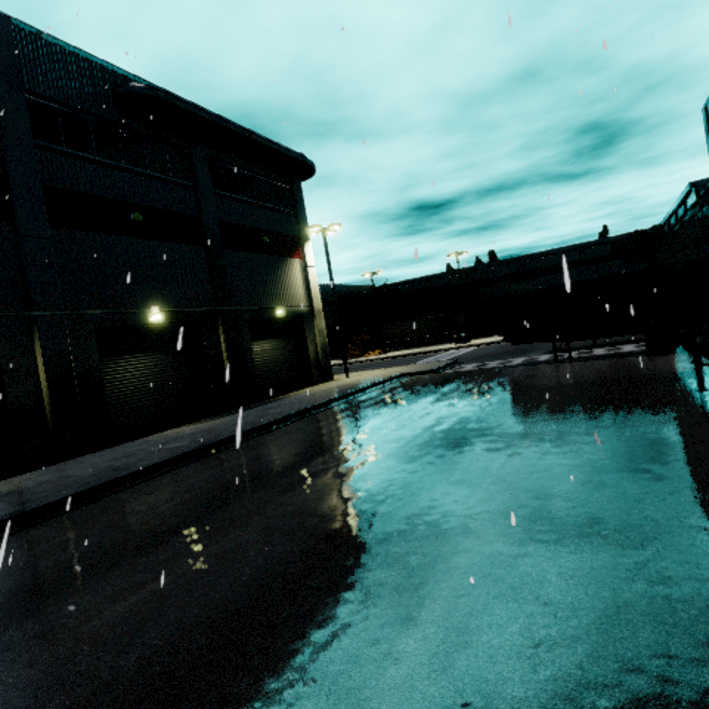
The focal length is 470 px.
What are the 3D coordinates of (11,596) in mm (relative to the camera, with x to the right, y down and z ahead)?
(-4592, 3259, 6966)

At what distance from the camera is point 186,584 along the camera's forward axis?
20.4ft

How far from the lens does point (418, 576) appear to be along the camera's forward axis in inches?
205

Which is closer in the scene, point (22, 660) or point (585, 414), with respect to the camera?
point (22, 660)

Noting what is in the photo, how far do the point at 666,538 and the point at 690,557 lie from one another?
0.43 metres

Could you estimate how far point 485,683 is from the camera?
351cm

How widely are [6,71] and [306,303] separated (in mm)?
16976

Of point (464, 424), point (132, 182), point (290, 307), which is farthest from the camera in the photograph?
point (290, 307)

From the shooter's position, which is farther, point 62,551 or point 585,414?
point 585,414

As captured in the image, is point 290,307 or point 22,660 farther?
point 290,307

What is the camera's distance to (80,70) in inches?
743

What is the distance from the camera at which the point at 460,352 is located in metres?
41.8

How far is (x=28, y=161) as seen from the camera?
54.7 feet

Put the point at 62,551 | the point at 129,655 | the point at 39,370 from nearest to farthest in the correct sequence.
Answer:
the point at 129,655 → the point at 62,551 → the point at 39,370

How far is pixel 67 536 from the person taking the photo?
30.0 ft

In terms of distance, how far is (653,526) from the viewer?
5.19 meters

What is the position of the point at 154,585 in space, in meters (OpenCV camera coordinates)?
(-2.50, 2.93, 6.36)

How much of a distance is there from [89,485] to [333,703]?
10215mm

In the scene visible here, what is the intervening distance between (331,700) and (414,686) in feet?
2.09

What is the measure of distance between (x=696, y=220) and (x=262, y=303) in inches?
847

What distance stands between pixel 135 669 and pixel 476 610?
320 cm

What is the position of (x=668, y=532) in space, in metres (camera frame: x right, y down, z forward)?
(3.51, 1.98, 5.00)

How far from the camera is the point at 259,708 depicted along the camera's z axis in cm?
379
